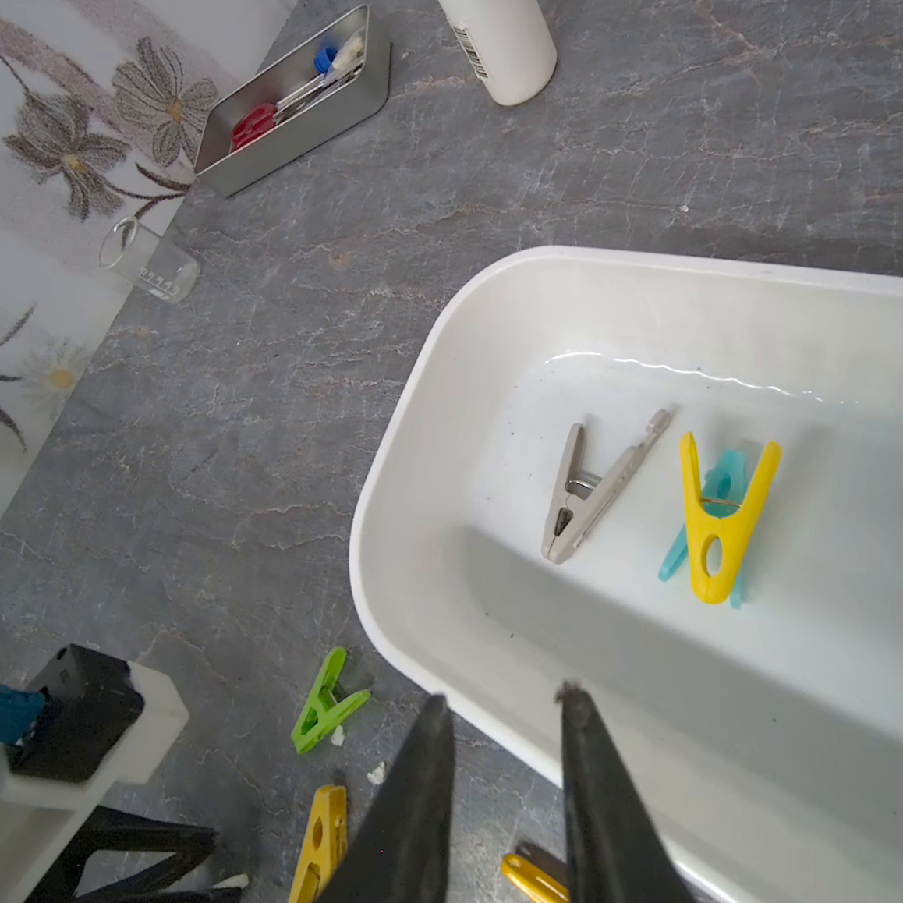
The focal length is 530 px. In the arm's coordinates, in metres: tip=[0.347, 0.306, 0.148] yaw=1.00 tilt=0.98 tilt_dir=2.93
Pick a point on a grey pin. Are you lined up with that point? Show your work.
Grey pin: at (595, 491)
Where the gripper would land if lowered vertically: (656, 706)
Gap right in the picture ≈ -0.013 m
Gap up in the picture ≈ 0.077 m
Picture right, in the arm's axes = (cos(yaw), sin(yaw)) = (cos(1.00), sin(1.00)) = (0.540, 0.841)
Picture up, in the arm's axes = (-sin(yaw), cos(yaw)) = (-0.841, 0.540)
Move = gap right × picture right + gap up × picture up = -0.013 × (0.540, 0.841) + 0.077 × (-0.841, 0.540) = (-0.072, 0.031) m
Target = tip + move = (0.347, 0.306) + (-0.072, 0.031) = (0.275, 0.337) m
Length of the move = √((-0.072)² + 0.031²) = 0.078 m
Lined up (within 0.02 m)? 0.078 ≥ 0.02, so no
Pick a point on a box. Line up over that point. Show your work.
Box: at (384, 476)
Where the gripper would land if lowered vertically: (656, 706)
Gap right in the picture ≈ -0.089 m
Gap up in the picture ≈ 0.081 m
Picture right, in the arm's axes = (cos(yaw), sin(yaw)) = (cos(1.00), sin(1.00)) = (0.540, 0.841)
Picture up, in the arm's axes = (-sin(yaw), cos(yaw)) = (-0.841, 0.540)
Move = gap right × picture right + gap up × picture up = -0.089 × (0.540, 0.841) + 0.081 × (-0.841, 0.540) = (-0.116, -0.031) m
Target = tip + move = (0.347, 0.306) + (-0.116, -0.031) = (0.231, 0.275) m
Length of the move = √((-0.116)² + (-0.031)²) = 0.120 m
Lined up already (within 0.02 m)? 0.120 ≥ 0.02, so no
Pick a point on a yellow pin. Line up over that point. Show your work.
Yellow pin: at (722, 525)
Where the gripper would land if lowered vertically: (656, 706)
Gap right in the picture ≈ 0.035 m
Gap up in the picture ≈ 0.055 m
Picture right, in the arm's axes = (cos(yaw), sin(yaw)) = (cos(1.00), sin(1.00)) = (0.540, 0.841)
Picture up, in the arm's axes = (-sin(yaw), cos(yaw)) = (-0.841, 0.540)
Move = gap right × picture right + gap up × picture up = 0.035 × (0.540, 0.841) + 0.055 × (-0.841, 0.540) = (-0.027, 0.059) m
Target = tip + move = (0.347, 0.306) + (-0.027, 0.059) = (0.320, 0.365) m
Length of the move = √((-0.027)² + 0.059²) = 0.065 m
Lined up already (within 0.02 m)? 0.065 ≥ 0.02, so no
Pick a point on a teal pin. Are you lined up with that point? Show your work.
Teal pin: at (675, 557)
Where the gripper would land if lowered vertically: (656, 706)
Gap right in the picture ≈ 0.015 m
Gap up in the picture ≈ 0.051 m
Picture right, in the arm's axes = (cos(yaw), sin(yaw)) = (cos(1.00), sin(1.00)) = (0.540, 0.841)
Picture up, in the arm's axes = (-sin(yaw), cos(yaw)) = (-0.841, 0.540)
Move = gap right × picture right + gap up × picture up = 0.015 × (0.540, 0.841) + 0.051 × (-0.841, 0.540) = (-0.035, 0.040) m
Target = tip + move = (0.347, 0.306) + (-0.035, 0.040) = (0.312, 0.346) m
Length of the move = √((-0.035)² + 0.040²) = 0.053 m
Lined up (within 0.02 m)? 0.053 ≥ 0.02, so no
